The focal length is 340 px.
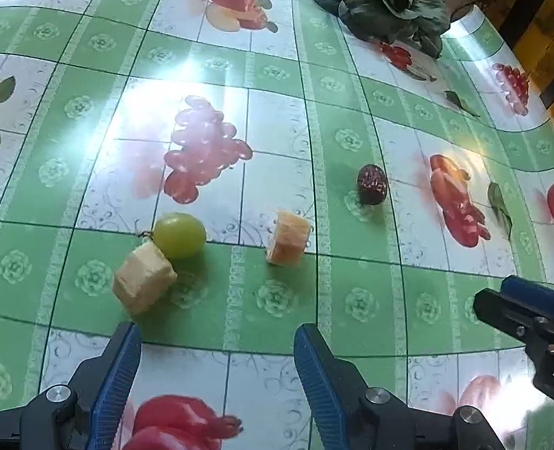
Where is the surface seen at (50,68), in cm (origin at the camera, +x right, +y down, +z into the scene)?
(-16.7, -12.7, 19.7)

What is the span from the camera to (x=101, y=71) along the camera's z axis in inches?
8.60

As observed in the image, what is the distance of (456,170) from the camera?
27.9cm

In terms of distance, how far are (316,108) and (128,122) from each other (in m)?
0.14

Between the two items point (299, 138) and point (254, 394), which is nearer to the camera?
point (254, 394)

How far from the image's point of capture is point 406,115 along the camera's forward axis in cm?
29.5

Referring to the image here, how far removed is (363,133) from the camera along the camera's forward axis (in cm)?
26.1

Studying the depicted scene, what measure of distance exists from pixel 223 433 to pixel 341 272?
0.366 ft

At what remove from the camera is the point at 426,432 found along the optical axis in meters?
0.07

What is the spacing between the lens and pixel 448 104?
1.106 feet

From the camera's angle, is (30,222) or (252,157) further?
(252,157)

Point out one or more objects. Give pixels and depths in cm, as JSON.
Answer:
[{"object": "pale chunk", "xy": [144, 277], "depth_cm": 13.7}, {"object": "grape", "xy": [181, 236], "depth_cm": 16.1}]

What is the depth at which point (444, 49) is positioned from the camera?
0.42 meters

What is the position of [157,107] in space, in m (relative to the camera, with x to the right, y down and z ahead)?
(-0.083, -0.087, 0.221)

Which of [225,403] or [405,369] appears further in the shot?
[405,369]

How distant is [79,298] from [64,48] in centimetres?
20.4

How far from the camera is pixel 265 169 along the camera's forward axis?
0.710 feet

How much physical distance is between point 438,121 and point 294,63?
15.8 cm
